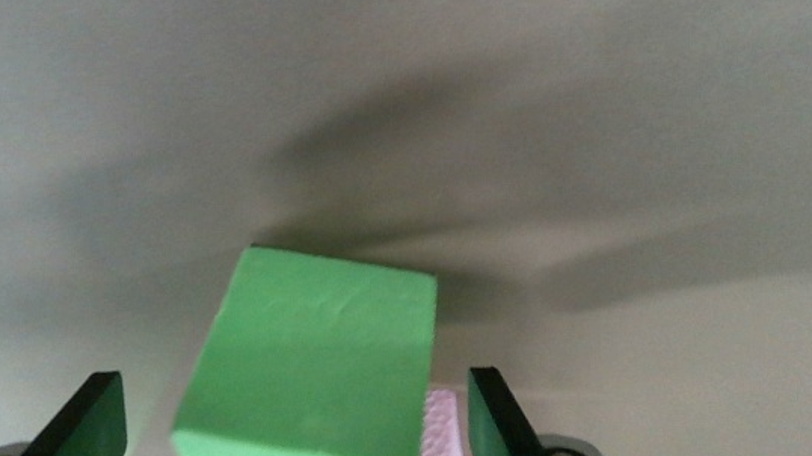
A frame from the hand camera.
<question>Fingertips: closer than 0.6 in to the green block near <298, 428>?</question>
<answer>No.</answer>
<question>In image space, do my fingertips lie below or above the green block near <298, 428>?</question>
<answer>Above.</answer>
